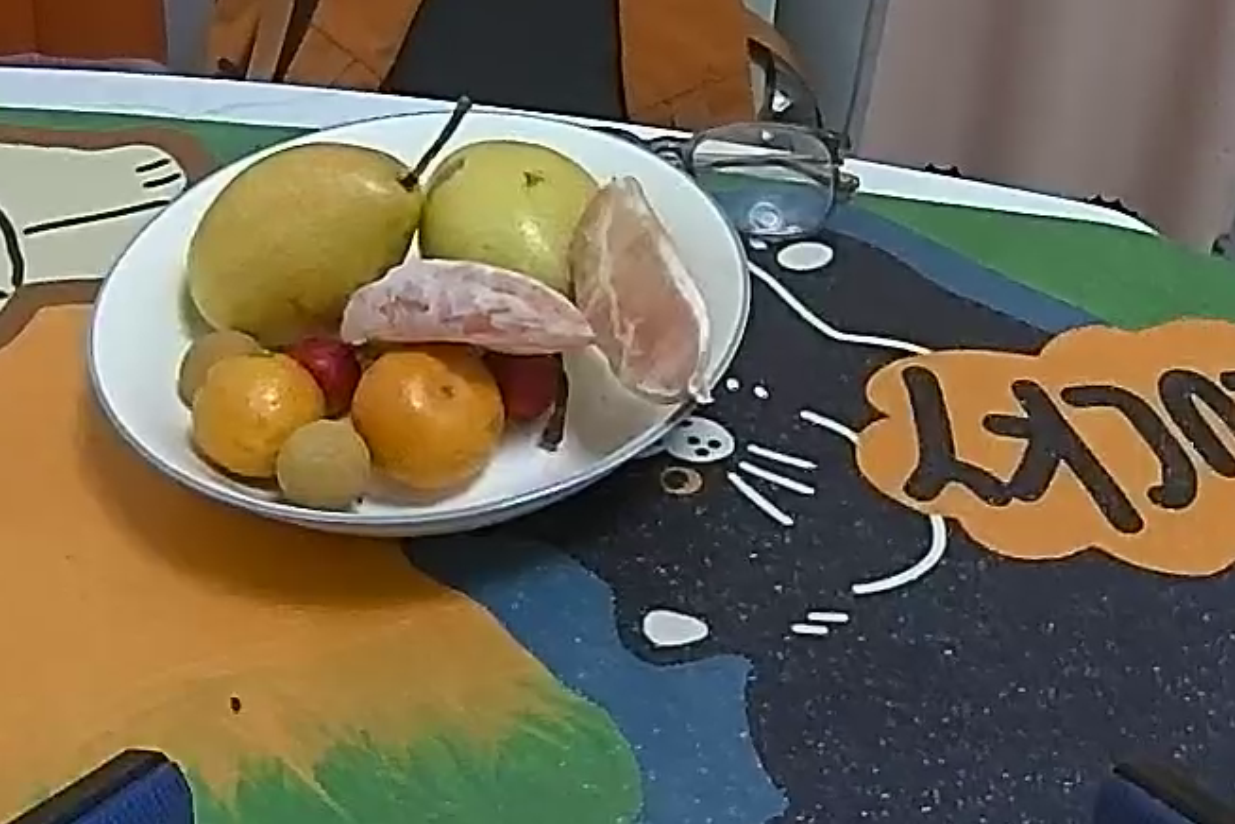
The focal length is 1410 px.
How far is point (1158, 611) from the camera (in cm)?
38.6
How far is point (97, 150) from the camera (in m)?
0.583
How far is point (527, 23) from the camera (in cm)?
77.5
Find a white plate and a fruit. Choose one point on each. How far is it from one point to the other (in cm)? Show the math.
White plate: at (146, 327), depth ≈ 44.2 cm
Fruit: at (429, 412), depth ≈ 39.4 cm
Difference in the image plane ≈ 10.6 cm
Depth difference = 44.2 − 39.4 = 4.8 cm
Total distance = √(difference in the image plane² + depth difference²) = √(10.6² + 4.8²) = 11.6 cm
